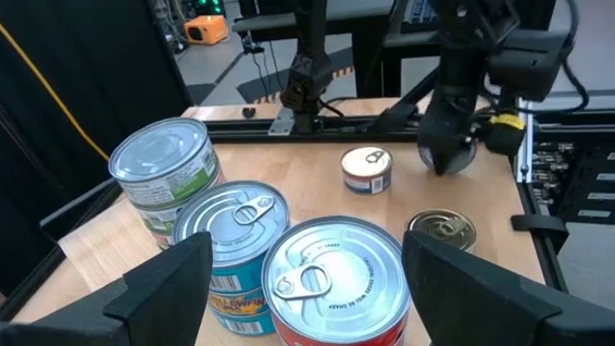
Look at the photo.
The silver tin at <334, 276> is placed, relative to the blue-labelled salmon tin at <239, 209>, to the right in this shot.
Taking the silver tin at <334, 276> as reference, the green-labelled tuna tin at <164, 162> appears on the left side in the photo.
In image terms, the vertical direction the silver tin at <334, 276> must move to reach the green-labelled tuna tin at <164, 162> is up.
